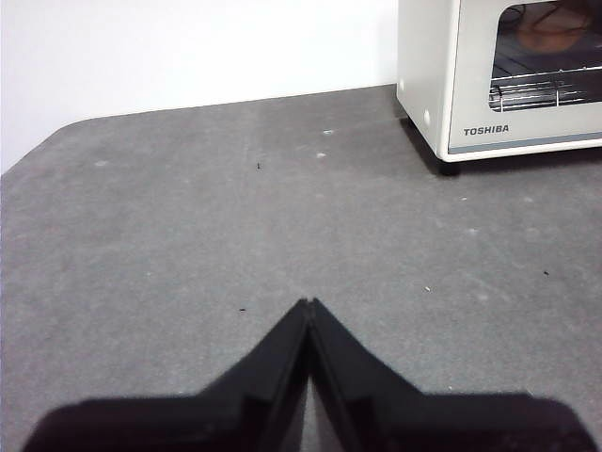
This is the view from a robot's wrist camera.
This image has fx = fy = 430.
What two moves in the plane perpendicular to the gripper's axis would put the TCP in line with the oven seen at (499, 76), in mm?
162 mm to the right / 63 mm up

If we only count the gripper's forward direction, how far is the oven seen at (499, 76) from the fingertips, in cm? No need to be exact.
28 cm

